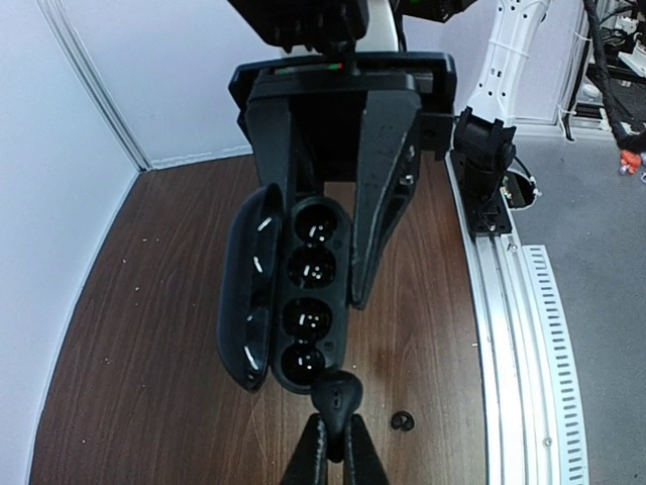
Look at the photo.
Question: is the small black earbud at (402,420) further away than 7 inches from cam
A) No
B) Yes
Answer: B

Question: the case at (306,303) further than 3 inches from cam
A) No
B) Yes
Answer: B

Question: Work out which of the spot at pixel (361,329) and the spot at pixel (274,331) is closer to the camera.
A) the spot at pixel (361,329)
B) the spot at pixel (274,331)
Answer: B

